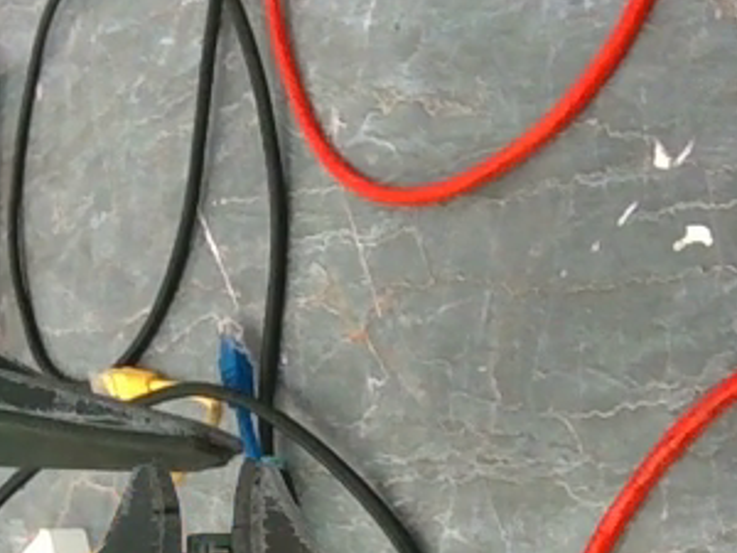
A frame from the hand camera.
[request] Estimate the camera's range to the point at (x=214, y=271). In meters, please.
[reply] 0.463
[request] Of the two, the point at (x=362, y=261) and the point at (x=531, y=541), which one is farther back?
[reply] point at (x=362, y=261)
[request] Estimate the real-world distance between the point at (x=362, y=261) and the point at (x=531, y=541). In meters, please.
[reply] 0.121
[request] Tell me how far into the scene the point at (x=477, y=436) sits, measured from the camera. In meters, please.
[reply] 0.340
